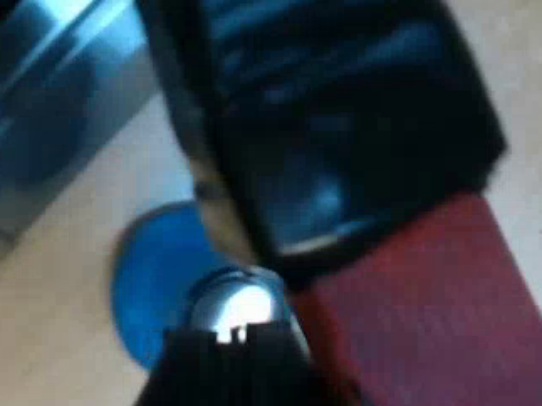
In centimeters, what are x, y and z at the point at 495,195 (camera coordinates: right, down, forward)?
(6.6, -0.2, 30.5)

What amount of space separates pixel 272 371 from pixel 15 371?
0.191 meters

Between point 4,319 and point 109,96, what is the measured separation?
0.227 feet

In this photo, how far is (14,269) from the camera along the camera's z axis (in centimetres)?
27.6

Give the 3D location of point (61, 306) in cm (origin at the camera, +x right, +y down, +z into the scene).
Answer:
(-5.8, 2.8, 27.9)

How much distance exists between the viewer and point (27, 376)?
27.7cm

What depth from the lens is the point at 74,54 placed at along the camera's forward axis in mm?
239

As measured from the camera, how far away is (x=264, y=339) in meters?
0.108

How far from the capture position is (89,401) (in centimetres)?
28.1

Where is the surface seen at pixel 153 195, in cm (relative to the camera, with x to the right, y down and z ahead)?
(-3.3, -0.2, 28.4)

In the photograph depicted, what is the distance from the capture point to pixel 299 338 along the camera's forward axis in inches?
4.32

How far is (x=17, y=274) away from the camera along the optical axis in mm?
276

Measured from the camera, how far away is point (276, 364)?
0.102 meters

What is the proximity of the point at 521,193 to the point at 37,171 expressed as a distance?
143 millimetres

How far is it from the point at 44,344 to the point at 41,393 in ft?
0.043

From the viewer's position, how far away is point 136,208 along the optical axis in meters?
0.283
